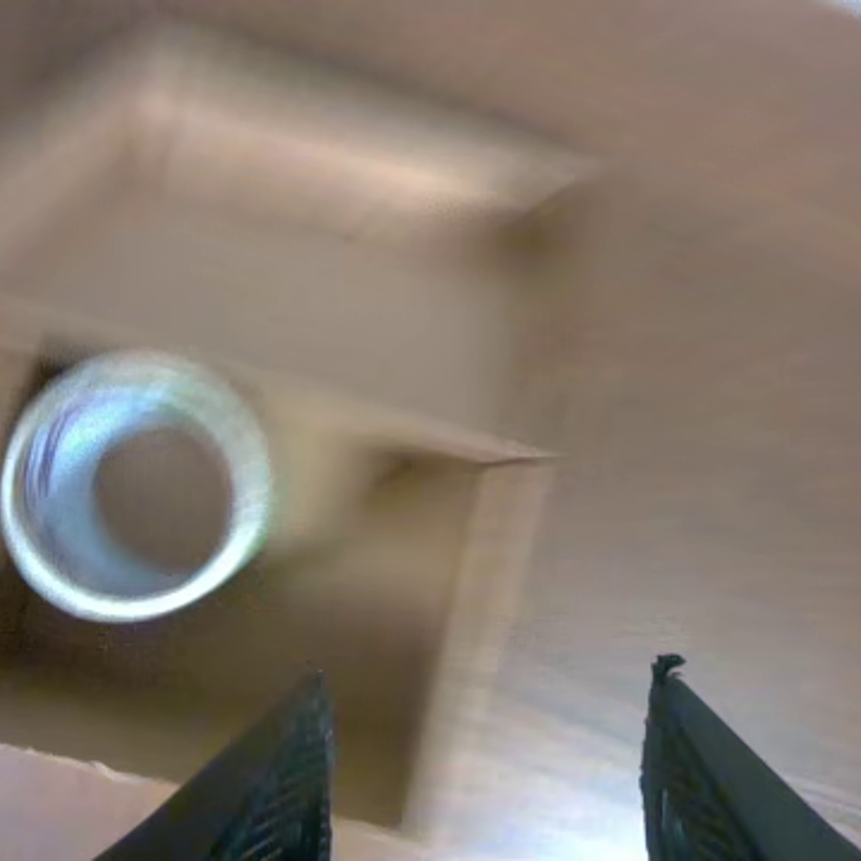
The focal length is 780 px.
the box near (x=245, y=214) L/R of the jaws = left
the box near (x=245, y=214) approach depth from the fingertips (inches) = 12
